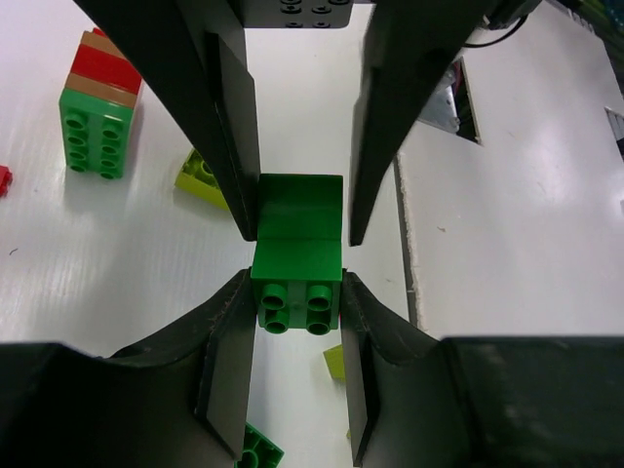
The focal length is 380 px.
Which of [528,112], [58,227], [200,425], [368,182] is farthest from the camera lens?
[528,112]

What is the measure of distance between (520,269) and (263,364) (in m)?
0.298

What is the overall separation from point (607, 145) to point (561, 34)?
0.235 meters

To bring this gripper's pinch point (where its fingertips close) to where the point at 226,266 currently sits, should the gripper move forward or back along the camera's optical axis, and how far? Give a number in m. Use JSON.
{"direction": "forward", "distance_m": 0.108}

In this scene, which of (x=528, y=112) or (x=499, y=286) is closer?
(x=499, y=286)

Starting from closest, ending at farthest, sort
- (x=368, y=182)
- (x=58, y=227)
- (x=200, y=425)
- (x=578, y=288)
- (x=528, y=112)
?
(x=200, y=425)
(x=368, y=182)
(x=58, y=227)
(x=578, y=288)
(x=528, y=112)

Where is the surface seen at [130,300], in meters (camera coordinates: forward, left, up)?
(0.222, 0.109, -0.039)

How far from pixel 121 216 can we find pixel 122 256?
2.6cm

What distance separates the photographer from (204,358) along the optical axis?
0.250 ft

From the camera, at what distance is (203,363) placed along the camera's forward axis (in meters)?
0.075

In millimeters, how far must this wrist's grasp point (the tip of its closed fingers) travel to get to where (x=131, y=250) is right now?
134

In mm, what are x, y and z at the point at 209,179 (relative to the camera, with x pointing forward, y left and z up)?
(253, 71, 36)

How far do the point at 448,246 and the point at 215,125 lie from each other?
11.99 inches

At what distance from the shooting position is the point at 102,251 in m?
0.224

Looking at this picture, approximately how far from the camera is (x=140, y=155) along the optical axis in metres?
0.253

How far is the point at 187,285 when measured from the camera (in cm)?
24.1

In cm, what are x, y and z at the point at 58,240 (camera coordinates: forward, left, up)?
(21.5, 14.6, -0.3)

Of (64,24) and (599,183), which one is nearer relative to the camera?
(64,24)

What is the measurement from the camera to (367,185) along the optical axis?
12.2 cm

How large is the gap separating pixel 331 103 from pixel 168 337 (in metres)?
0.312

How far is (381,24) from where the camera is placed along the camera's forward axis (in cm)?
8.1

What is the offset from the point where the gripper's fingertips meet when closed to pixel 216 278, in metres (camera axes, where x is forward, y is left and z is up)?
(0.102, 0.058, -0.010)

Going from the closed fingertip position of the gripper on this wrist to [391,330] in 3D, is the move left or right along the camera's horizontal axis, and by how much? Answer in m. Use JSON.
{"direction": "right", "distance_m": 0.024}

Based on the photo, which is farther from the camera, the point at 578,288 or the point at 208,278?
the point at 578,288

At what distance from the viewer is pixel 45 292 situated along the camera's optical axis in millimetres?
204

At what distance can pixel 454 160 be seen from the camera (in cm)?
41.1

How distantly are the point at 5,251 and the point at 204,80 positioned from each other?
0.184 meters
